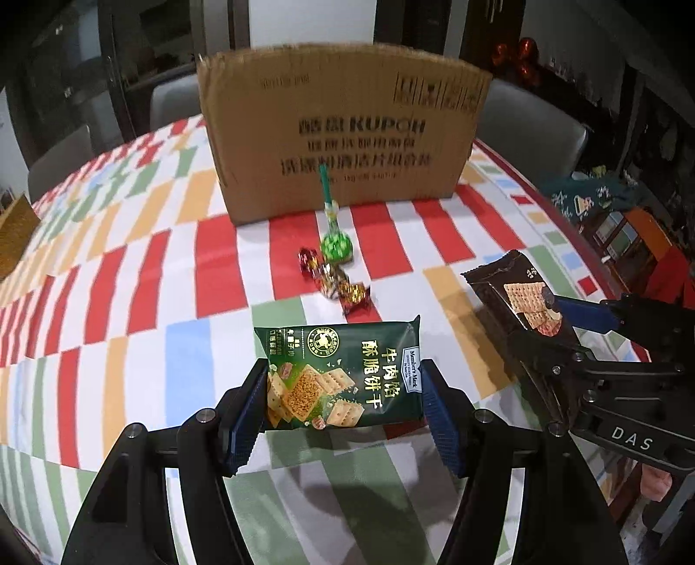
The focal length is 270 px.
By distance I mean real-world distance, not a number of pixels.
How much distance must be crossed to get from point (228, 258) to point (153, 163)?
307 millimetres

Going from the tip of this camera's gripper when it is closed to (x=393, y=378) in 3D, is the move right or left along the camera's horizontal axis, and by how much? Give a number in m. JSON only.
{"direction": "right", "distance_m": 0.021}

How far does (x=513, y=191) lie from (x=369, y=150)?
243mm

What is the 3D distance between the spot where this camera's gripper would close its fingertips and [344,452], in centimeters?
5.3

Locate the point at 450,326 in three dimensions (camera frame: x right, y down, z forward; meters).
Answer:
(0.076, 0.022, 0.180)

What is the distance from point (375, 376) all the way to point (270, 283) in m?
0.117

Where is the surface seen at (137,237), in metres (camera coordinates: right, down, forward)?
(-0.222, -0.063, 0.220)

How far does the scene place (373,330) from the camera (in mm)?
118

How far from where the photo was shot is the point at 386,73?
136 mm

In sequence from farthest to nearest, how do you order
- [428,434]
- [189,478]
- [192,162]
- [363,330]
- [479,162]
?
[479,162] → [192,162] → [428,434] → [363,330] → [189,478]

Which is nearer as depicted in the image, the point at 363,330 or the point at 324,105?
the point at 363,330

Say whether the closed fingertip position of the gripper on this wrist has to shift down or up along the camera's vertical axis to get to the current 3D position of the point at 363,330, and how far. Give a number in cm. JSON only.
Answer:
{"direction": "up", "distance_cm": 1.9}

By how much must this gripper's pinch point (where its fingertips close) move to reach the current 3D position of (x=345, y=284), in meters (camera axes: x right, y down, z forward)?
(0.001, -0.042, 0.050)

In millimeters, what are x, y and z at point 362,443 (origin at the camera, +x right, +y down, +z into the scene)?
(11, 84, 136)

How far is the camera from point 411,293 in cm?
19.4

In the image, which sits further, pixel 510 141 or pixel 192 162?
pixel 510 141

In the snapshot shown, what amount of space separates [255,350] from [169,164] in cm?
34.8

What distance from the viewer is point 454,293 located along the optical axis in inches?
7.73

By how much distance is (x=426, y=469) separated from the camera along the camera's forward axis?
0.127m

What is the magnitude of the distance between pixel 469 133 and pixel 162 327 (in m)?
0.305

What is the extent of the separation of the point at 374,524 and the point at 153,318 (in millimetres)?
209

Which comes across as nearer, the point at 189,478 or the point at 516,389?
the point at 189,478

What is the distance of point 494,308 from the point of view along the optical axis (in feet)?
0.455

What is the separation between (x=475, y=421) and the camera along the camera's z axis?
2.78 inches

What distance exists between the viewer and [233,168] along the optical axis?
174mm

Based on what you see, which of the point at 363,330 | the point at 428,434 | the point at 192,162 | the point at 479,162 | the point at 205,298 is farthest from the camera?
the point at 479,162

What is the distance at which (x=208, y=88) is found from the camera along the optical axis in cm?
11.5
